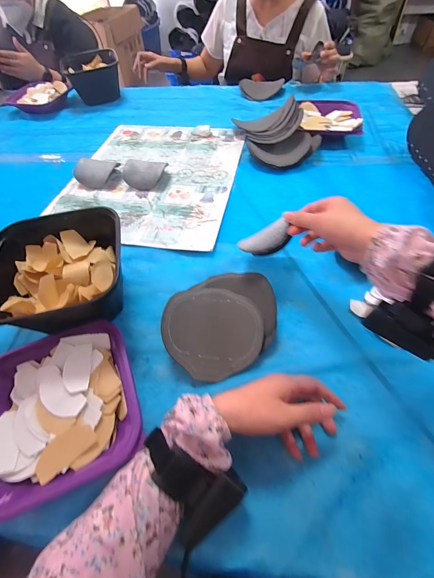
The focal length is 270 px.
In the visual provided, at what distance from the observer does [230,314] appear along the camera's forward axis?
1.306 feet

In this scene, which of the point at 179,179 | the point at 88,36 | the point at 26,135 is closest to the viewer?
the point at 179,179

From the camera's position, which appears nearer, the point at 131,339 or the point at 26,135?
the point at 131,339

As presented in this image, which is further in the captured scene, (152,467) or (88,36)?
(88,36)

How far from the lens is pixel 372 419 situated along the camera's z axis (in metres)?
0.324

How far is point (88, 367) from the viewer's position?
1.156 ft

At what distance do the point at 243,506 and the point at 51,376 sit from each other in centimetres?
27.4

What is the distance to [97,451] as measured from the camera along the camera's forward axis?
0.307 m

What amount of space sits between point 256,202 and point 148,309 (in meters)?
0.316

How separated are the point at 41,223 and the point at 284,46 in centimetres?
104.6

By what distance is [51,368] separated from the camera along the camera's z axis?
1.183 ft

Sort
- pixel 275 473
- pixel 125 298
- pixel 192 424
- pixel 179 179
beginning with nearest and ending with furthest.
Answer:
1. pixel 192 424
2. pixel 275 473
3. pixel 125 298
4. pixel 179 179

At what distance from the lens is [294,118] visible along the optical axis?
24.60 inches

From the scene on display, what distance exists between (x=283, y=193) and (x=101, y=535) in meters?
0.590

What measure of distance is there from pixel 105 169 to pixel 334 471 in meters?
0.673

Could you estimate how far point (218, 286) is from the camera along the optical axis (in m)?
0.436

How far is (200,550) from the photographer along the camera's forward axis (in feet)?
0.890

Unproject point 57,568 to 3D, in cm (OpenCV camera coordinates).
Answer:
(-13.3, 23.4, 23.0)

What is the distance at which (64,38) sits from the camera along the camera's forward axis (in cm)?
108.8

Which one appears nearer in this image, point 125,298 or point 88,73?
point 125,298

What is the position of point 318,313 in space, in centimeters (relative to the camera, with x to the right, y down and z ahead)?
(15.4, 3.7, 41.1)

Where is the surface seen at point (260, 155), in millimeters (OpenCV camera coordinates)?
(102, -313, 630)

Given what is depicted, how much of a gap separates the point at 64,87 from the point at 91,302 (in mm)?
1023
